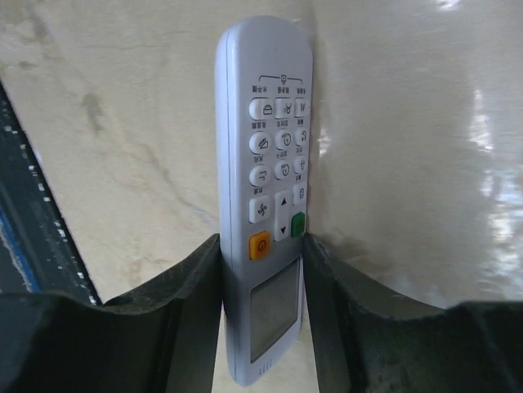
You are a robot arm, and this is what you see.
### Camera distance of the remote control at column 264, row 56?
10.7cm

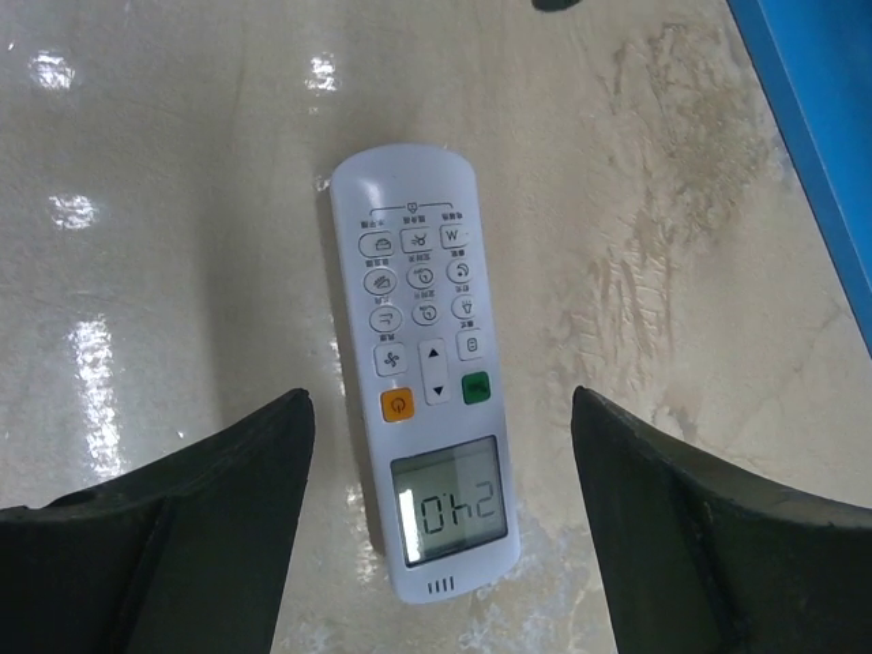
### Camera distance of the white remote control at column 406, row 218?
16.0cm

